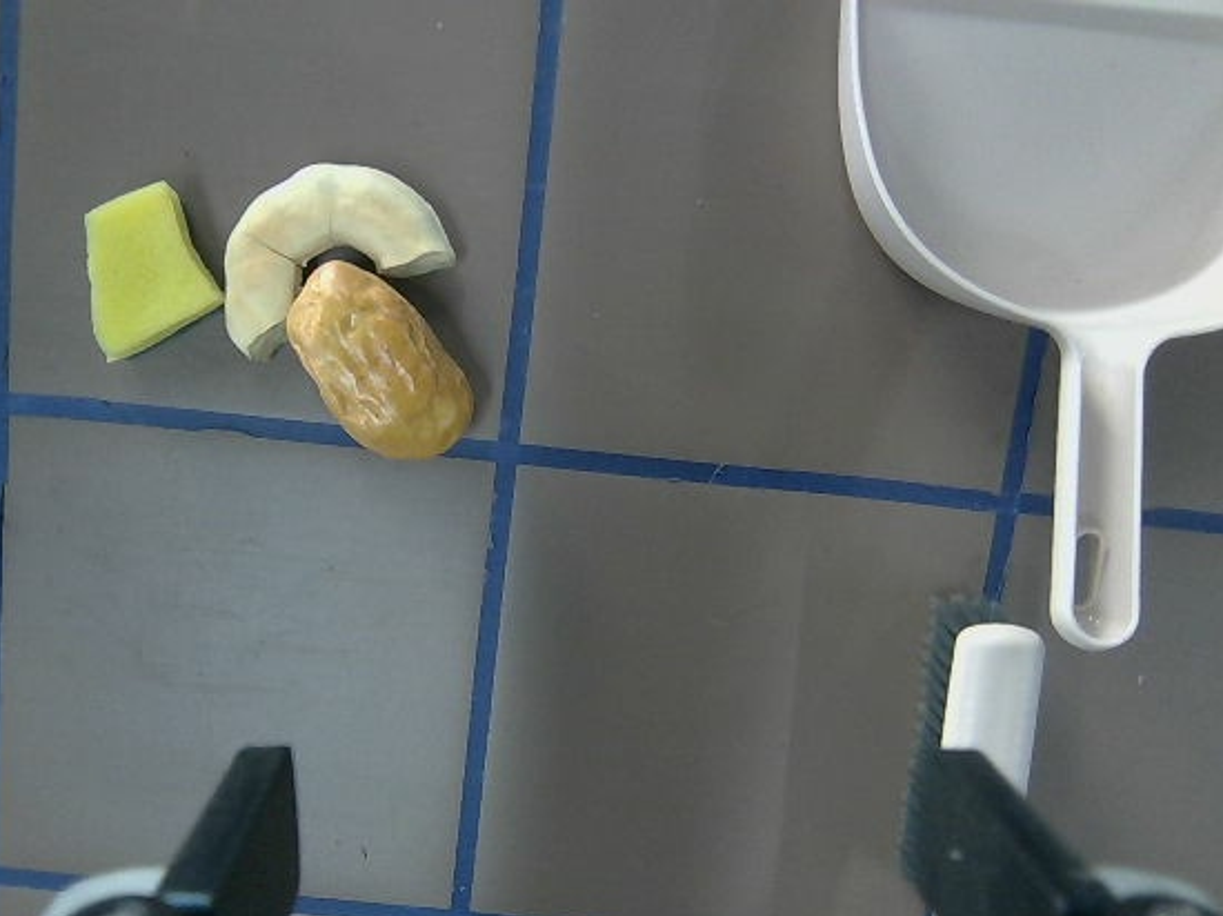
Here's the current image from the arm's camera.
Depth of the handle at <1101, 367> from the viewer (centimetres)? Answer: 41.0 centimeters
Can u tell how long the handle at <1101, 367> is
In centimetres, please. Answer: 12.6 centimeters
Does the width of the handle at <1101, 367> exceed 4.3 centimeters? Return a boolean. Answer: false
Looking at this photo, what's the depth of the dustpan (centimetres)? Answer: 46.6 centimeters
